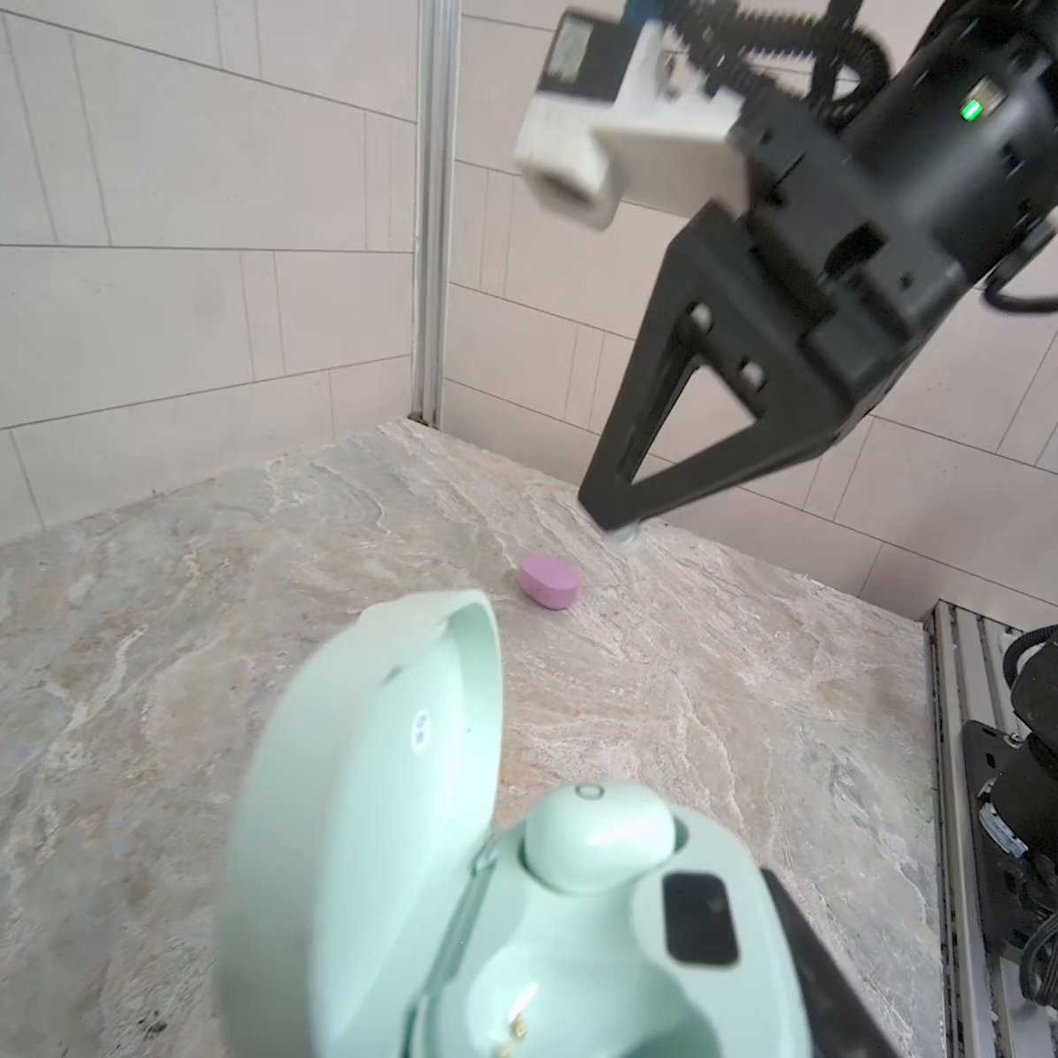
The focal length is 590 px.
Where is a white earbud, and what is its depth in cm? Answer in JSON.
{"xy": [599, 831], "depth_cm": 8.4}
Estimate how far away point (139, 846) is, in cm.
30.1
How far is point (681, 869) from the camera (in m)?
0.081
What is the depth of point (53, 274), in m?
0.458
